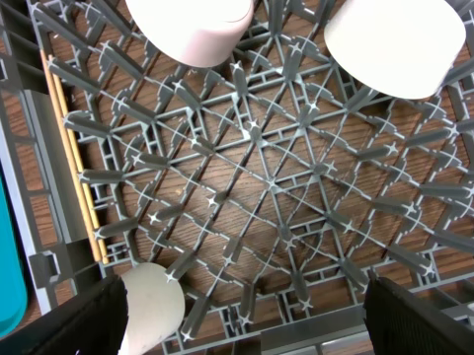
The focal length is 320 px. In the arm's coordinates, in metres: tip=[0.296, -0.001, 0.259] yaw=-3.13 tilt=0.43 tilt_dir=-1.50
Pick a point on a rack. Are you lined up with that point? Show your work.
Rack: pixel (269, 197)
Where the gripper would land: (253, 209)
Error right in the image ≈ 0.016 m
Error up in the image ≈ 0.013 m
Image right, in the arm's axes = (cos(yaw), sin(yaw)) = (cos(-3.13), sin(-3.13)) = (-1.000, -0.012)
Image up, in the arm's axes = (-sin(yaw), cos(yaw)) = (0.012, -1.000)
Move = error right × image right + error up × image up = 0.016 × (-1.000, -0.012) + 0.013 × (0.012, -1.000) = (-0.016, -0.013) m
Target = tip + move = (0.296, -0.001) + (-0.016, -0.013) = (0.280, -0.014) m
Distance to move = √((-0.016)² + (-0.013)²) = 0.021 m
Lined up (within 0.02 m)? 0.021 ≥ 0.02, so no
